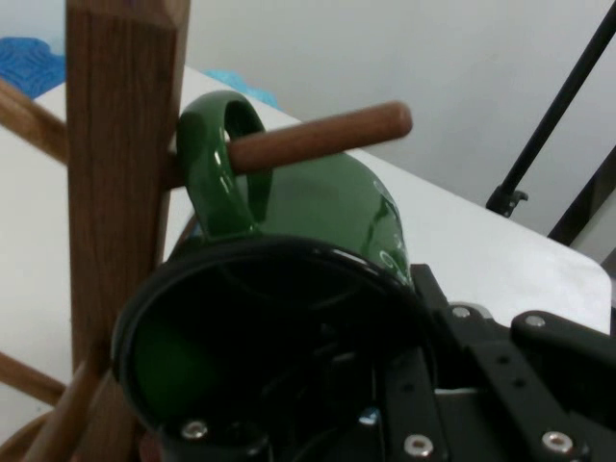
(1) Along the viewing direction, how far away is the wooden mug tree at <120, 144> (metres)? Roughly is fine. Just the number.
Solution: 0.14
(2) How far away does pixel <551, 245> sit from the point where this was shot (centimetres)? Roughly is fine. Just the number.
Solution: 62
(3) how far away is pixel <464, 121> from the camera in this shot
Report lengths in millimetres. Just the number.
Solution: 1032
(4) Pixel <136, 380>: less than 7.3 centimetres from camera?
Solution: No.
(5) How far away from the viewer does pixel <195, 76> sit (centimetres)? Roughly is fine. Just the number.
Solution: 67
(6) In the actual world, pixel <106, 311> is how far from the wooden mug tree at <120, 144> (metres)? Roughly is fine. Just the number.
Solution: 0.06
